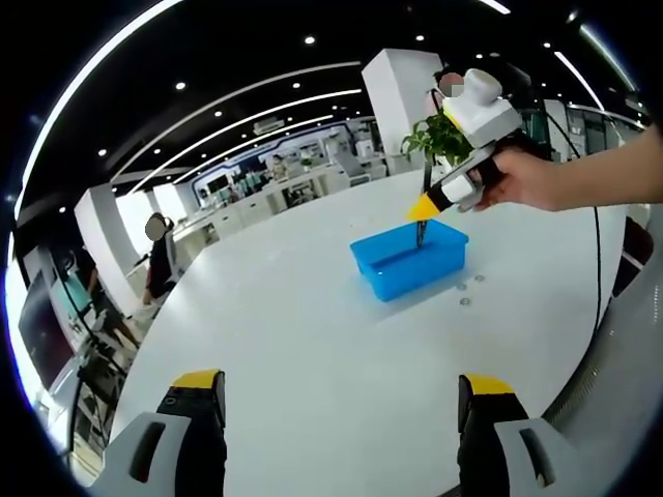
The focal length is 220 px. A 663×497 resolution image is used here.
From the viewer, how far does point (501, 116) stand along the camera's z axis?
0.126m

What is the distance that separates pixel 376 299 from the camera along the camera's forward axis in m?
0.322

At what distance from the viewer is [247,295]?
44.1 cm

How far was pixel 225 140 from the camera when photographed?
3.726m

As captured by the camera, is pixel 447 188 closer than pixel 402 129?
Yes

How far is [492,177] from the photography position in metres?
0.177

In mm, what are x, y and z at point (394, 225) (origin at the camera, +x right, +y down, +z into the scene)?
(128, -113, 535)

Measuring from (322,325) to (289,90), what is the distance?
4.503 m

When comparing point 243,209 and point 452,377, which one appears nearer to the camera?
point 452,377

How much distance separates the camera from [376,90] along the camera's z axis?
2.234 metres

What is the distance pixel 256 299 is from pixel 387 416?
0.336 metres

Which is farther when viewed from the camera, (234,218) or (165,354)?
(234,218)

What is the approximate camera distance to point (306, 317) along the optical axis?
13.06 inches

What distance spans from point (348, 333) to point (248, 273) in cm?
36.9

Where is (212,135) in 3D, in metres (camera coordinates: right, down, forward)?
(-2.624, -2.714, 3.211)

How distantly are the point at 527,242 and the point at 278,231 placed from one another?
2.494ft

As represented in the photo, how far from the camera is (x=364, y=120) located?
4.227m
